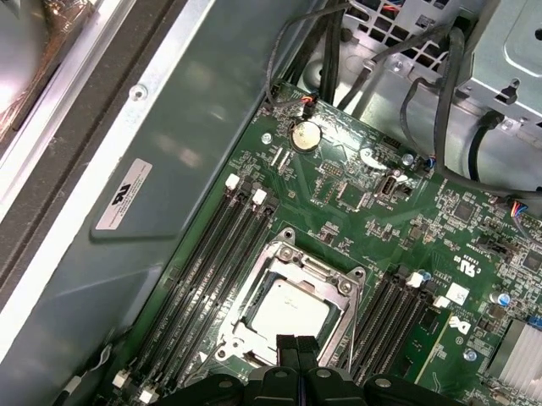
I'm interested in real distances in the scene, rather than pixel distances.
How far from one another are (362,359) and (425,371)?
0.046 m

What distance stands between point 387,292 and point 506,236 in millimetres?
95

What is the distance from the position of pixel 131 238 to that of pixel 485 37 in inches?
7.62

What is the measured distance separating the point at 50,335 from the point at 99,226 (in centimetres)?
5.2

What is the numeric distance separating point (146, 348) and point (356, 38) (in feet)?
0.906

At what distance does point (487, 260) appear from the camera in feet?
0.761

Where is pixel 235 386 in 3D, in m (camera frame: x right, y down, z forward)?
(-0.010, 0.052, 0.096)

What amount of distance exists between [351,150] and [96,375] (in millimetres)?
231

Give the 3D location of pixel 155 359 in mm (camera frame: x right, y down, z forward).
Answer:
(-79, 104, 227)

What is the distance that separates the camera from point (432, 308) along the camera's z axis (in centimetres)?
21.7

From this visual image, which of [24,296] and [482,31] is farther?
[482,31]

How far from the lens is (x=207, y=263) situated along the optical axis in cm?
23.2

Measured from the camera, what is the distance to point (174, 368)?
22.8 centimetres

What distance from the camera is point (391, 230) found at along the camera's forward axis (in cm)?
23.4

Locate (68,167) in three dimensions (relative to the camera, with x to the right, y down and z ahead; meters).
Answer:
(-0.054, -0.011, 0.088)

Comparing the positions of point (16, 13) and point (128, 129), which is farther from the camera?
point (16, 13)

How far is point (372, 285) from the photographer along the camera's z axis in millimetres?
232

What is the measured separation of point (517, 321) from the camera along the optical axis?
224 mm

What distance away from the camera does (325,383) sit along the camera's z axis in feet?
0.323

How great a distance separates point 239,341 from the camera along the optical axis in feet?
0.739

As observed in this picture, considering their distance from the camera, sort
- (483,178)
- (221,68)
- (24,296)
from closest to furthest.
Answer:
(24,296), (221,68), (483,178)

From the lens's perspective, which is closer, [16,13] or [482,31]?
[482,31]

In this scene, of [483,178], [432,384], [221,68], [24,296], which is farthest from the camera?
[483,178]
